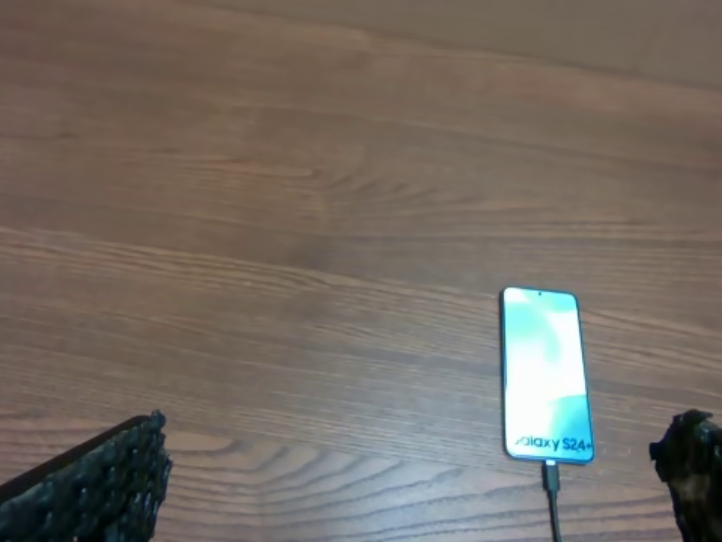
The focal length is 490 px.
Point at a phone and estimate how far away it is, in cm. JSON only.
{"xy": [546, 416], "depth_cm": 41.9}
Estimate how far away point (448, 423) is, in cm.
41.4
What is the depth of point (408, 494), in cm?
38.4
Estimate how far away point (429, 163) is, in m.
0.550
